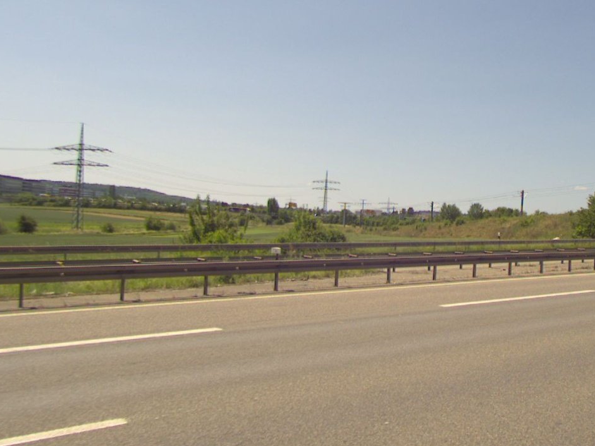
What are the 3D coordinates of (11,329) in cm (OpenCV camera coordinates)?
(-427, 156, 1005)

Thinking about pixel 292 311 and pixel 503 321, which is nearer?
pixel 503 321

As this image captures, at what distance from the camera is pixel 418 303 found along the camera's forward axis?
1289 centimetres

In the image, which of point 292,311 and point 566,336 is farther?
point 292,311

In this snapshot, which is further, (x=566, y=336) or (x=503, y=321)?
(x=503, y=321)

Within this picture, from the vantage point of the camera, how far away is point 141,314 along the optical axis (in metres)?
11.7

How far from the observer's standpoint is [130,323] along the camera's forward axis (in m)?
10.5

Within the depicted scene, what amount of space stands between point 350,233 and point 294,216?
3869mm

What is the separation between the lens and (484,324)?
995 centimetres

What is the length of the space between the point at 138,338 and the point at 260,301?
4.92m

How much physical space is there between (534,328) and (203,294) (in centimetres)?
855

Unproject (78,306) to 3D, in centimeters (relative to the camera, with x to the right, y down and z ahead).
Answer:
(-427, 160, 1301)

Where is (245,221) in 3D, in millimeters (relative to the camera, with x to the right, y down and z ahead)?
(-2901, -85, 37010)

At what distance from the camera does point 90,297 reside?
49.7 feet

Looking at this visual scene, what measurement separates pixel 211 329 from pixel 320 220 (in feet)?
97.1

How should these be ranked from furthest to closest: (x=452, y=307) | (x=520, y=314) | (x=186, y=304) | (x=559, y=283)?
(x=559, y=283)
(x=186, y=304)
(x=452, y=307)
(x=520, y=314)

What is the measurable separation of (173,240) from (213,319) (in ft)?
85.4

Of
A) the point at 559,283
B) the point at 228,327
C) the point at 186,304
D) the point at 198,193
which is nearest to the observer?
the point at 228,327

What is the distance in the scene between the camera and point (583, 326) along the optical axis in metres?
9.50

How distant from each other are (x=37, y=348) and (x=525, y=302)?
375 inches

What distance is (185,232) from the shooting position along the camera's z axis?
3680 cm

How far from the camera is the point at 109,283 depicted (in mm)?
16982

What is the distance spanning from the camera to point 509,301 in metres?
13.3
